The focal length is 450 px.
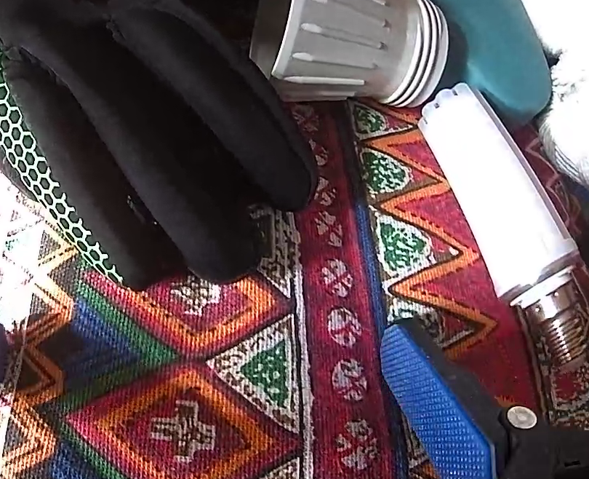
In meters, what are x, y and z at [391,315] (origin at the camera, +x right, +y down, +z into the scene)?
(0.032, 0.024, 0.142)

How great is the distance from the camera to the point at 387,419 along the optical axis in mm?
124

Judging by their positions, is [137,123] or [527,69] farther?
[527,69]

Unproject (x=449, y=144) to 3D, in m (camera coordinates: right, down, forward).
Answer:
(0.061, -0.034, 0.164)

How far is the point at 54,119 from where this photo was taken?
0.335 feet

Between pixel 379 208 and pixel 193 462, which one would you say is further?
pixel 379 208

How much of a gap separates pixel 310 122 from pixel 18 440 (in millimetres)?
152

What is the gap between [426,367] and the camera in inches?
3.93

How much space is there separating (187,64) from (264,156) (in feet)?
0.118

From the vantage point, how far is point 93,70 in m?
0.108

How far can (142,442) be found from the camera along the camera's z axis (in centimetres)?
10.7

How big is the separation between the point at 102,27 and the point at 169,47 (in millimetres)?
22

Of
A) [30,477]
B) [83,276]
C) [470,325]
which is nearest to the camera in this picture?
[30,477]

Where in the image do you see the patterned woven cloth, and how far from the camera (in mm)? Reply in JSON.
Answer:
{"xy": [189, 424], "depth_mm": 112}

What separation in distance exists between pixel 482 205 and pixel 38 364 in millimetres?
153

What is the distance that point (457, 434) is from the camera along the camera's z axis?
82 mm

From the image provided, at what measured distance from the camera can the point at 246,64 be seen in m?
0.136

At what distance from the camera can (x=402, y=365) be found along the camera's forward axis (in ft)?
0.370
